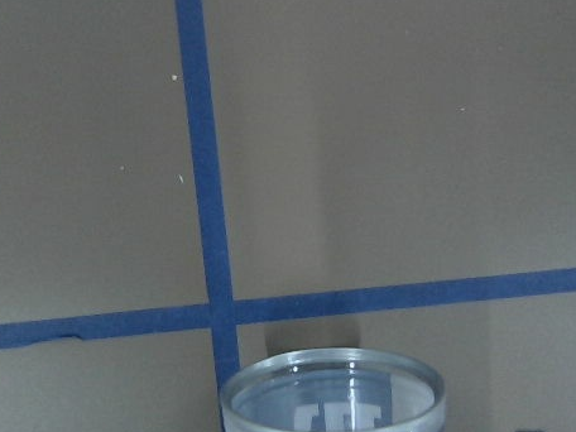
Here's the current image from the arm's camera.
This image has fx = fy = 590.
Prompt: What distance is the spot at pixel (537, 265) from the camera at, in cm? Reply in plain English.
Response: Relative to the camera, the spot at pixel (537, 265) sits at a depth of 24.6 cm.

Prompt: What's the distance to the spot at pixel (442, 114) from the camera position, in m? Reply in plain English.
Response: The depth of the spot at pixel (442, 114) is 0.239 m.

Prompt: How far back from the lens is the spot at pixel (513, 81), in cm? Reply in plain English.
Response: The spot at pixel (513, 81) appears at a camera distance of 24.1 cm.

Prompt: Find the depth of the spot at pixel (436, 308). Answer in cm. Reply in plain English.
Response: In this image, the depth of the spot at pixel (436, 308) is roughly 24.4 cm.

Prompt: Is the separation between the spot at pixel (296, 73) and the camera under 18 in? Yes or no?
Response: yes

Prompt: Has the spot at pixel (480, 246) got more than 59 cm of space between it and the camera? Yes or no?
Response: no

